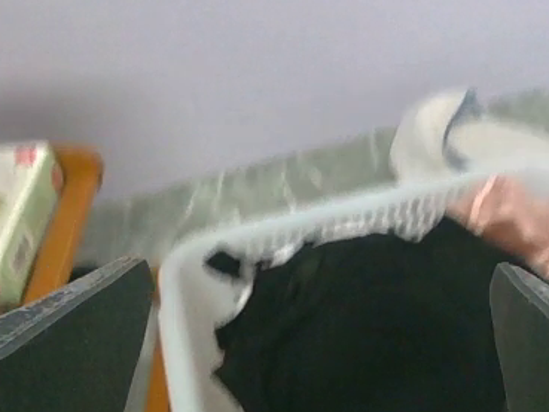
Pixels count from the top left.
Camera distance of the point at column 415, row 403? A rough figure will do. Tell me briefly.
Measured from the camera, the point at column 415, row 403 is 35 cm away.
Please tell me the depth of the point at column 180, row 280 as seen from the camera. A rough figure will do. Tell me briefly.
The point at column 180, row 280 is at a depth of 47 cm.
What is the distance between the camera and the point at column 54, row 143? A rough figure will do. Tell me briefly.
The camera is separated from the point at column 54, row 143 by 65 cm.
camera to the point at column 262, row 201 distance pls
A rough figure will do. Tell me briefly.
The estimated depth of the point at column 262, row 201 from the camera is 68 cm.
What's the camera depth reading for the point at column 467, row 49? A rough figure will do. Tell me briefly.
The distance between the lens and the point at column 467, row 49 is 72 cm.
What's the camera depth reading for the point at column 406, row 189? A rough figure will do. Tell me briefly.
The point at column 406, row 189 is at a depth of 52 cm.
Where along the depth axis is the point at column 250, row 397, counting from the camera? A rough figure will do. Tell me briefly.
The camera sees the point at column 250, row 397 at a depth of 38 cm.
